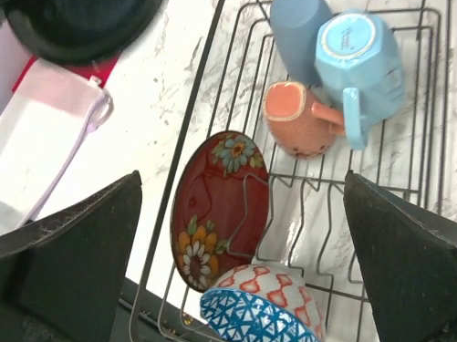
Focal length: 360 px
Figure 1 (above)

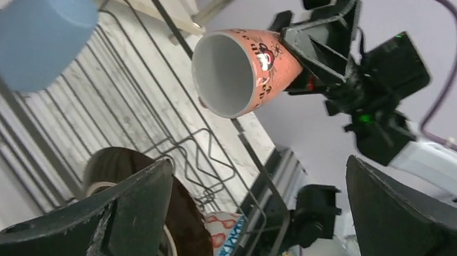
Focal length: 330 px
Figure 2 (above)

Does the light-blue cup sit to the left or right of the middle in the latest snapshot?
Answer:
left
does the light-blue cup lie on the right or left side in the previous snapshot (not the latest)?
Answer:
right
